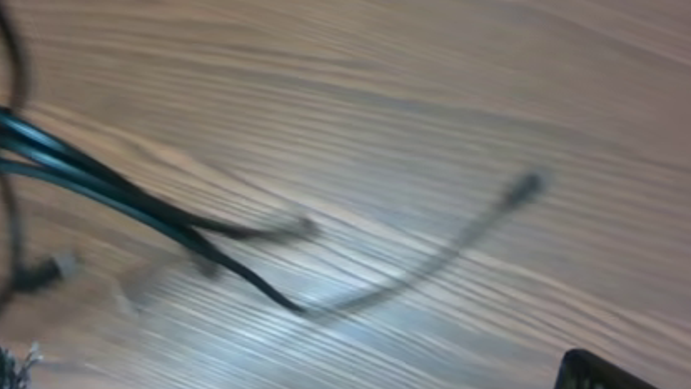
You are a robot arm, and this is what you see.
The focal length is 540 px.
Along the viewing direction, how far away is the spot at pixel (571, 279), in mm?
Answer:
400 mm.
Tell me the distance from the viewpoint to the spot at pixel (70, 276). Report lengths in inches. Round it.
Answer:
14 in.
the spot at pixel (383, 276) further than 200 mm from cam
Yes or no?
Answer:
Yes.
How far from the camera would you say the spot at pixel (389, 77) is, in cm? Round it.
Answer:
44 cm.
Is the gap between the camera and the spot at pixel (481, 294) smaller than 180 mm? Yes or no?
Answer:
No.
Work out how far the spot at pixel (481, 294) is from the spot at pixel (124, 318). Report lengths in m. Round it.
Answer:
0.25 m.
